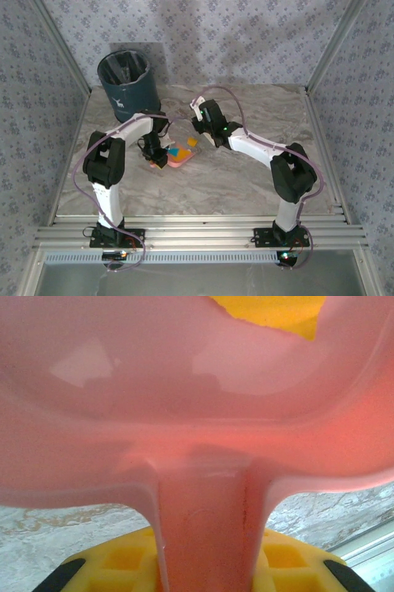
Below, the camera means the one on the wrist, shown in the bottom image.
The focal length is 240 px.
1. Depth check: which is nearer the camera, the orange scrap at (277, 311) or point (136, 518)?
The nearer one is the orange scrap at (277, 311).
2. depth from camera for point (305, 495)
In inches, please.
Somewhere near 6.5 in.
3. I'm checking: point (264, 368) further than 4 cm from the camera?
Yes
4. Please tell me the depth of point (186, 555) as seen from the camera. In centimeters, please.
Roughly 6.3 cm from the viewpoint.
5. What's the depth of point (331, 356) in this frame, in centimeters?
The camera is 7.9 cm from point (331, 356).
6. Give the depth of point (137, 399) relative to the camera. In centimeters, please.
Estimated at 7.8 cm.
